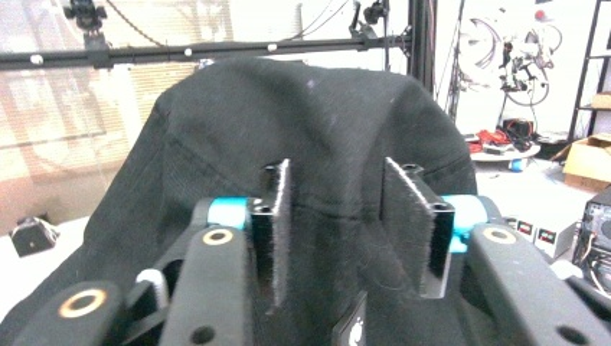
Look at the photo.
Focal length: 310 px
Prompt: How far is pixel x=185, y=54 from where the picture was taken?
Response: 0.9 m

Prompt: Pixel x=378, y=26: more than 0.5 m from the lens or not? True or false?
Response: true

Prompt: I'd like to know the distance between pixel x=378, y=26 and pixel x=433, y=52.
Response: 0.2 m

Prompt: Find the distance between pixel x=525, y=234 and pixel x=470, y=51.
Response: 1.7 m

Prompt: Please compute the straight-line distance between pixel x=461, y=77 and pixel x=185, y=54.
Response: 2.4 m

